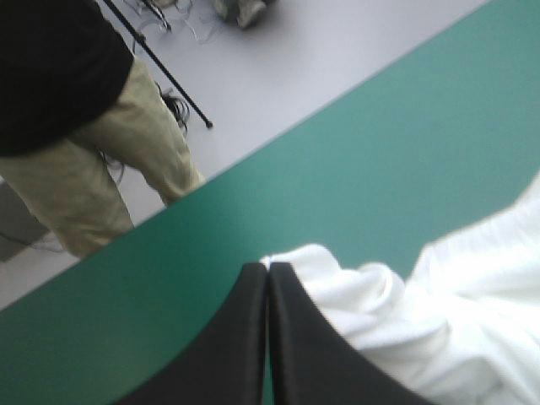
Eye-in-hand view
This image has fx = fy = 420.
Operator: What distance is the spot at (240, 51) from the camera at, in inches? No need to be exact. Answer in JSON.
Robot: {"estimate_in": 86}
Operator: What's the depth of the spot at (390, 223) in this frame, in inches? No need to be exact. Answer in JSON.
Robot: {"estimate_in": 21}
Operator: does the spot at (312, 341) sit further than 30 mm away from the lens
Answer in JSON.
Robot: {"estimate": true}
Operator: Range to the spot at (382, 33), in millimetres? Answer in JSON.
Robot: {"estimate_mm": 1934}
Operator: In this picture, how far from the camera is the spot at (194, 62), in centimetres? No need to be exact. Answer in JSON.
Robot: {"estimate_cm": 226}
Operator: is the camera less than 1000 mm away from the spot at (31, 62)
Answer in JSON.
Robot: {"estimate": true}
